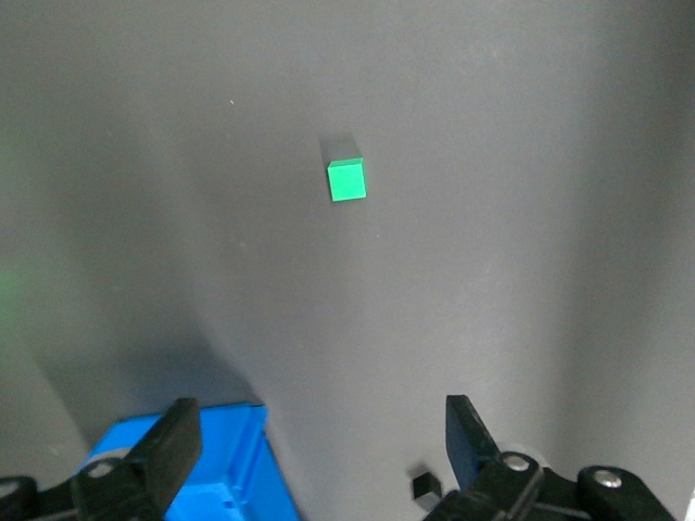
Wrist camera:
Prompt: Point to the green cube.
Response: (x=346, y=181)

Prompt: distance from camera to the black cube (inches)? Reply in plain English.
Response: About 25.0 inches from the camera.

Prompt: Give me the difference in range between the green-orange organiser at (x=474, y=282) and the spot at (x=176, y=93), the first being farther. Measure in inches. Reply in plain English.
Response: I can't answer that: there isn't a green-orange organiser in the photo.

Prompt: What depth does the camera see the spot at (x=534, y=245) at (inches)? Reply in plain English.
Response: About 18.7 inches.

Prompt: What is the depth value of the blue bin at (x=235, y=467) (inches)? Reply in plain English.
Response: That's 19.5 inches.

